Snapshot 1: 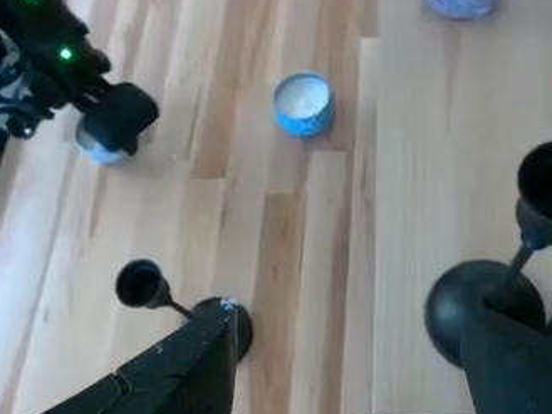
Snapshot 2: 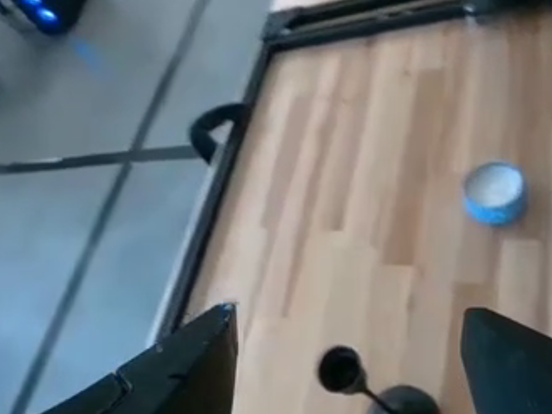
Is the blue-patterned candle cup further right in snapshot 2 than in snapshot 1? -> yes
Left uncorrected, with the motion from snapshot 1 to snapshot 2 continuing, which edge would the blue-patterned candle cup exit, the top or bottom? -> bottom
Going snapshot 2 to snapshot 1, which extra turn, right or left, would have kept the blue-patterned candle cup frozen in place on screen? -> left
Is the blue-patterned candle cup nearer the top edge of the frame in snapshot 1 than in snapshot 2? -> yes
